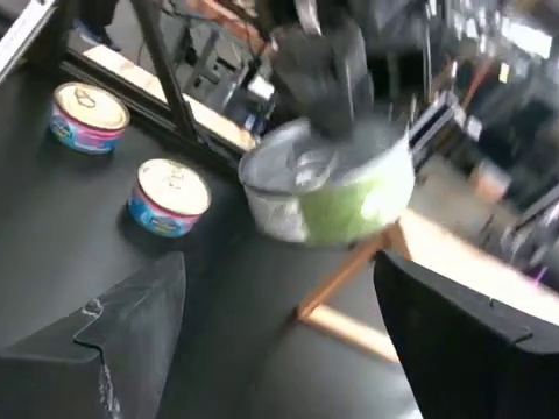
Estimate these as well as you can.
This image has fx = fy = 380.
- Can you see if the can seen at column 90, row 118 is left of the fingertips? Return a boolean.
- True
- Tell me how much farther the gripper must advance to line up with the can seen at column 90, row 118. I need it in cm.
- Still 34.2 centimetres.
